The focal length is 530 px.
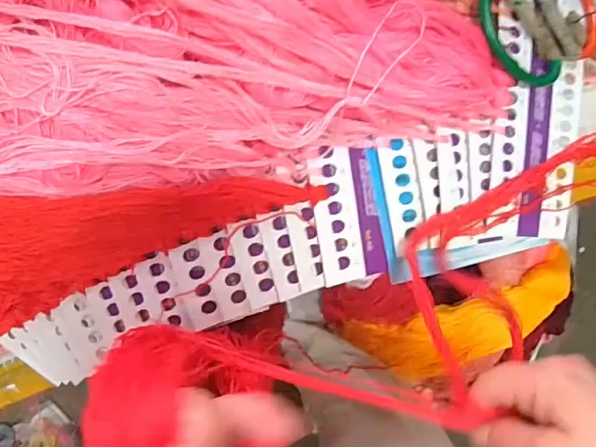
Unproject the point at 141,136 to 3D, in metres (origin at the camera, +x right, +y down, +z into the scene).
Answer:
(-0.095, -0.056, 0.310)

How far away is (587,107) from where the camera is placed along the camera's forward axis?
0.392m

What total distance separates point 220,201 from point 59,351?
17.0 centimetres

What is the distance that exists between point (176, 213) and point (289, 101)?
10.2 cm

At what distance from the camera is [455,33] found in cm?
33.5

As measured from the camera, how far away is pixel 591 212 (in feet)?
3.476

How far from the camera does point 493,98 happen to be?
36.1cm

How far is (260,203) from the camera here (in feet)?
1.168

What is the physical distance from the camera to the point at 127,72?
28.8 cm

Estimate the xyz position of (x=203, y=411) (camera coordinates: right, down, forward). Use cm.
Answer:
(-3.5, 6.6, 17.8)

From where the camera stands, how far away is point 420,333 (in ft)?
2.391

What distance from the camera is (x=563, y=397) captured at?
19.6cm

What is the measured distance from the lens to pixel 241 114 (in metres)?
0.319

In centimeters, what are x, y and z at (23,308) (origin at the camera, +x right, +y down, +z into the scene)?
(-20.1, 5.3, 34.3)

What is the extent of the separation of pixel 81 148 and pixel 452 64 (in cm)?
24.4
